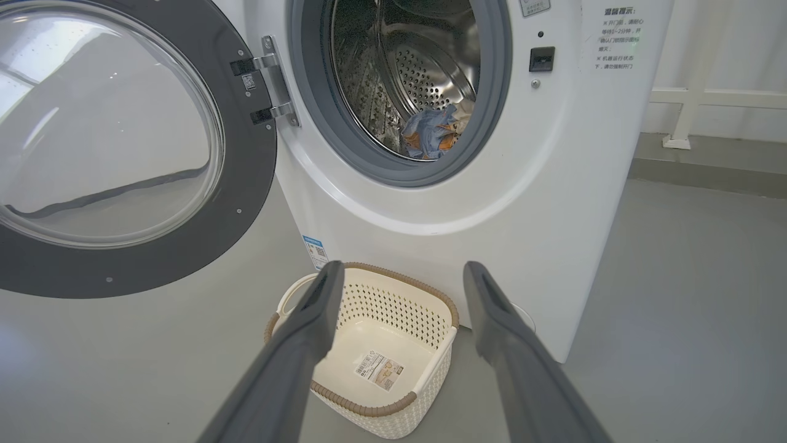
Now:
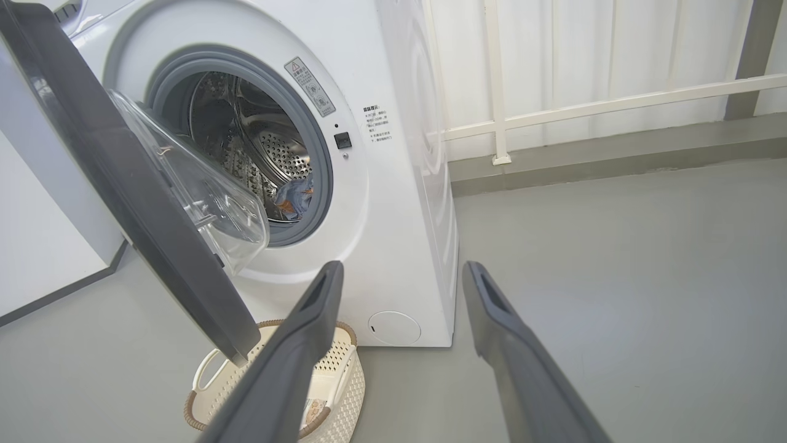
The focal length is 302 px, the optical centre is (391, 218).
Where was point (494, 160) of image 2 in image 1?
[667, 141]
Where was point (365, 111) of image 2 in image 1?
[607, 14]
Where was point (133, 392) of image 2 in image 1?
[227, 282]
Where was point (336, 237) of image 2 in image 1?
[473, 193]
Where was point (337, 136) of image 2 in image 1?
[535, 52]
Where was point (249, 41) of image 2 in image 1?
out of view
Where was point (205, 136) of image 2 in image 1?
[342, 37]
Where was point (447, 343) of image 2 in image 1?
[565, 356]
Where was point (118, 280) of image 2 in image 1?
hidden
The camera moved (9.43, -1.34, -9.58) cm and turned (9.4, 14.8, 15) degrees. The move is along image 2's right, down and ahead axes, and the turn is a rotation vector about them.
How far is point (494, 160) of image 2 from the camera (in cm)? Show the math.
In image 1: (667, 141)
Lens distortion: too large to triangulate
Depth by eye ≈ 116.8 cm
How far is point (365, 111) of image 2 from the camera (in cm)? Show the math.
In image 1: (607, 14)
Lens distortion: too large to triangulate
Depth by eye ≈ 37.9 cm
